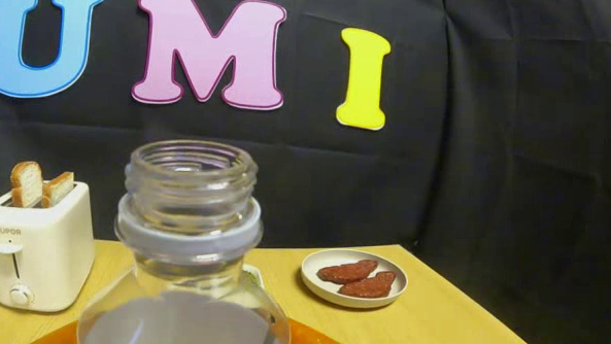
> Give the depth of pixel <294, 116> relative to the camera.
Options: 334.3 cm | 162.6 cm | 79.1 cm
79.1 cm
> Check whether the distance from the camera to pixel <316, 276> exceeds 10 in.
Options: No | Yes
Yes
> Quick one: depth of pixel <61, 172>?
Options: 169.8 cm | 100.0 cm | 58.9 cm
58.9 cm
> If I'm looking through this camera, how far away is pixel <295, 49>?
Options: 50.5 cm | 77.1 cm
77.1 cm
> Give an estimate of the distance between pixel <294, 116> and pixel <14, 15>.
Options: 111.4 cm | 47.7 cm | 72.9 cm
72.9 cm
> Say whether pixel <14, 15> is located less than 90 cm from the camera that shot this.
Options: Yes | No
Yes
